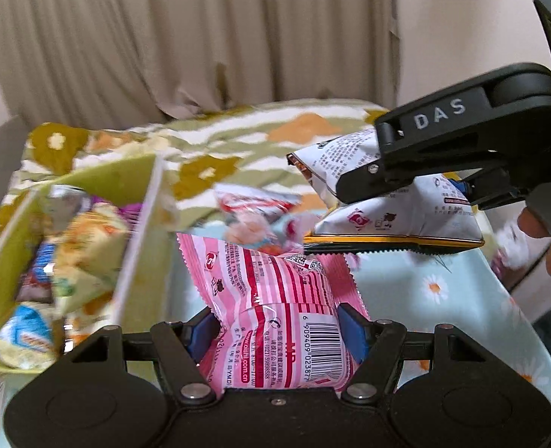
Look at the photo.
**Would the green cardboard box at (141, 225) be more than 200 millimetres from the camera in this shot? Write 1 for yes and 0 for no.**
1

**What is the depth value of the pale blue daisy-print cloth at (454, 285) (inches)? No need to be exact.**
Approximately 12 inches.

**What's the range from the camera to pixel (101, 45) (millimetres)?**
Approximately 967 millimetres.

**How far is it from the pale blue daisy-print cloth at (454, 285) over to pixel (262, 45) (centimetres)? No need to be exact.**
Approximately 129 centimetres.

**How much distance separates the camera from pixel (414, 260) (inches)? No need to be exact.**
Approximately 13 inches.

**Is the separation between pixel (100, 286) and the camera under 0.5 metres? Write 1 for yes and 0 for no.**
1

